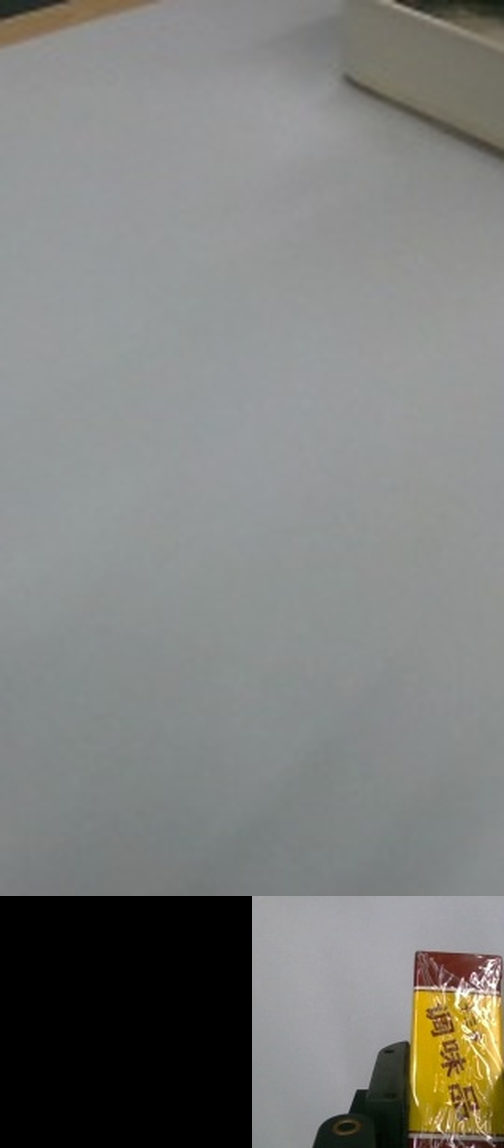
The yellow-and-maroon wrapped box located at (457, 1070) is at a depth of 9 cm.
Measured from the camera, the spot at (404, 995) is 31 cm away.
From the lens, the spot at (474, 941) is about 33 cm away.
Between the spot at (294, 950) and the spot at (281, 1136), the one that comes first in depth is the spot at (281, 1136).
Between the spot at (283, 1118) and the spot at (346, 930), the greater distance from the camera belongs to the spot at (346, 930).
The camera is separated from the spot at (422, 1091) by 9 cm.
Measured point to point, the spot at (474, 941) and the yellow-and-maroon wrapped box located at (457, 1070) are 27 cm apart.
